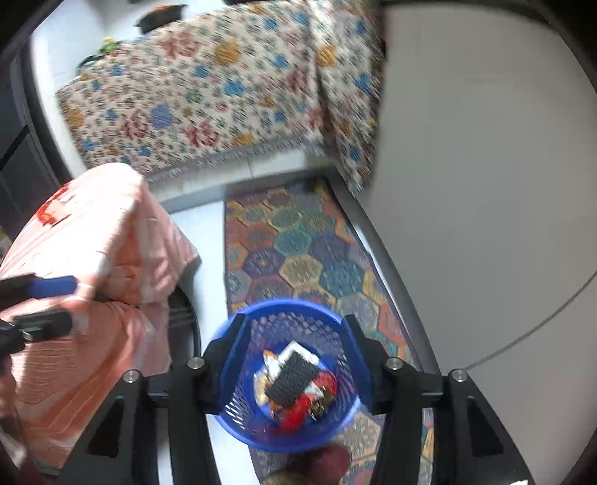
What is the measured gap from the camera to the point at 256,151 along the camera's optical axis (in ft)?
2.572

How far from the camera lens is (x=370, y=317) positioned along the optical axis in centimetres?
59.6

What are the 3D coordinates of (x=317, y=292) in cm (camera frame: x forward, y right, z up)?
(66.0, 6.2, -9.6)

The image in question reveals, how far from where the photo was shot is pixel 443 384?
0.204 ft

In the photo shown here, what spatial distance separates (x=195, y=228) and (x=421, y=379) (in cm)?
95.1

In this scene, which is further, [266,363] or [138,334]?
[266,363]

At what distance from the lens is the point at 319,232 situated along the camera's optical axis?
0.808 meters

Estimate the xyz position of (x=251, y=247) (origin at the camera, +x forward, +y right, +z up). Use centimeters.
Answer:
(78.9, -15.6, 4.1)

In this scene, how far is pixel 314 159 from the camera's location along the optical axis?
879 millimetres

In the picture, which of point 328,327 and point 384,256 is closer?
point 328,327

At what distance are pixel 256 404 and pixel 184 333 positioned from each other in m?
0.301

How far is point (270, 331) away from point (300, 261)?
319mm

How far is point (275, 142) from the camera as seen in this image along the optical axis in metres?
0.774

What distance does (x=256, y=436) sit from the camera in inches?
10.57

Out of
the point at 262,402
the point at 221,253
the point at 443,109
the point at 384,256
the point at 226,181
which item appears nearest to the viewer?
the point at 443,109

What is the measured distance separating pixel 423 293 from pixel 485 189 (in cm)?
28.4

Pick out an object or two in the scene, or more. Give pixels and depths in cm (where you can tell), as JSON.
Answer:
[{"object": "orange-and-white cover", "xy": [86, 269]}, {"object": "blue mesh trash basket", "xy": [291, 377]}, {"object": "floral patterned cloth", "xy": [224, 90], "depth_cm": 56.7}, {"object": "colourful hexagon-patterned rug", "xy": [299, 254], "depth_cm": 75.3}]

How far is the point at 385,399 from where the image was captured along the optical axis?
0.061m
